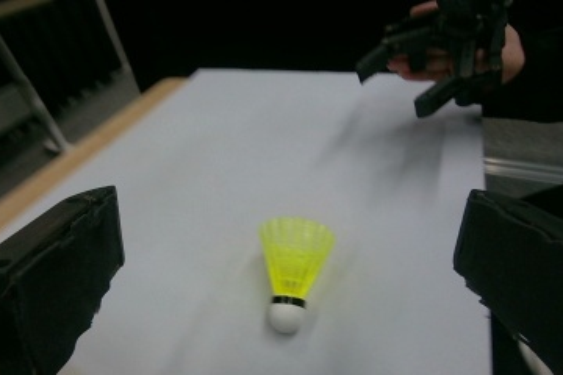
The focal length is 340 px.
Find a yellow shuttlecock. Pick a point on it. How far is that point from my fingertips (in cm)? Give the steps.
Where the fingertips would meet: pixel (285, 210), depth: about 11.4 cm
Yellow shuttlecock: pixel (296, 238), depth: about 26.9 cm
Forward = object depth - fingertip depth = 26.9 - 11.4 = 15.5 cm
Right of the fingertips: about 2.2 cm
Down from the fingertips: about 3.2 cm
Total distance = sqrt(forward^2 + right^2 + down^2) = sqrt(15.5^2 + 2.2^2 + 3.2^2) = 16.0 cm
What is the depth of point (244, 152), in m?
0.454
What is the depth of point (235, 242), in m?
0.336
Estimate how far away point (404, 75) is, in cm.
38.6
